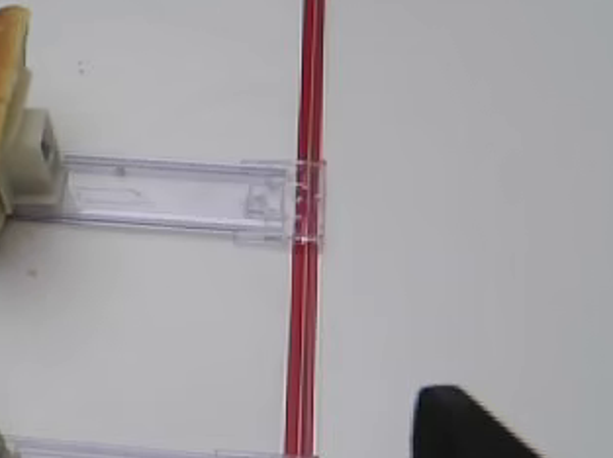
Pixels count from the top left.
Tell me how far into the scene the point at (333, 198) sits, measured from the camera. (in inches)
Approx. 16.0 in
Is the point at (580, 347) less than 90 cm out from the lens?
Yes
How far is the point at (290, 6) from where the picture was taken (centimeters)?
Approx. 46.5 cm
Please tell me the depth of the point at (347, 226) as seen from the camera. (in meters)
Approx. 0.400 m
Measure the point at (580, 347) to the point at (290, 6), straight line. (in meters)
Approx. 0.206 m
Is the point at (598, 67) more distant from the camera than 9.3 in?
Yes
